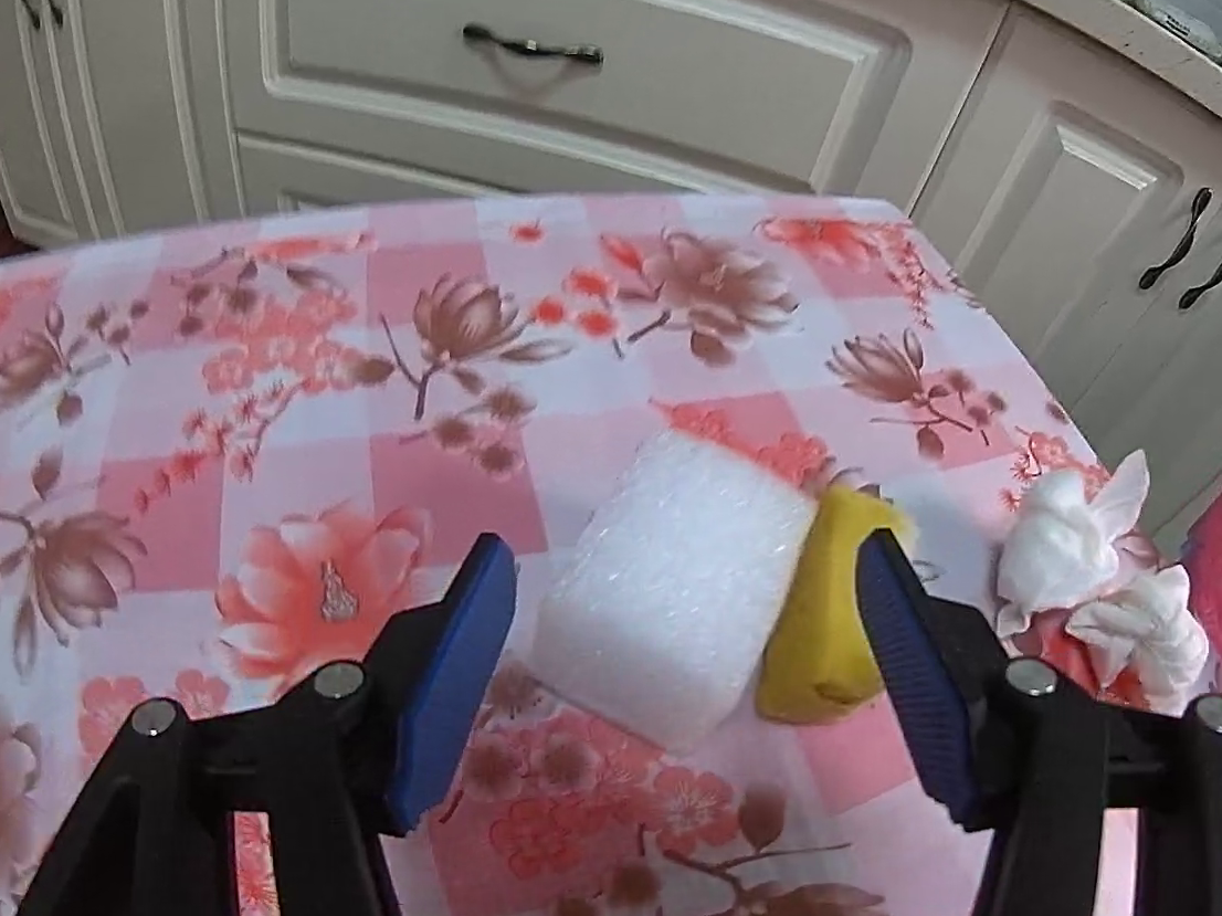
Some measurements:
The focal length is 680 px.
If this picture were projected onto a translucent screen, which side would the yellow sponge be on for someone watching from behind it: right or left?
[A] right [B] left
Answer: B
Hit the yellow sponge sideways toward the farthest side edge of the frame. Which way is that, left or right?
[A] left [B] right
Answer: A
